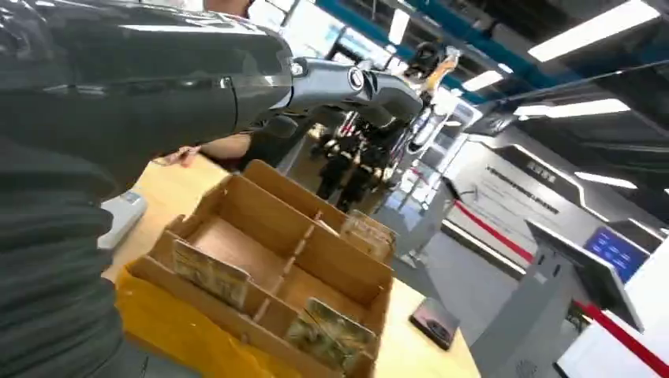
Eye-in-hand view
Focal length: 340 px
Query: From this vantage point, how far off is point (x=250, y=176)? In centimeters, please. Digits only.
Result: 36.0
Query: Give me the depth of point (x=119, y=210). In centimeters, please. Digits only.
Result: 34.8
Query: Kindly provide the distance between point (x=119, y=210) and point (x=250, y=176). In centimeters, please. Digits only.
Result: 13.9
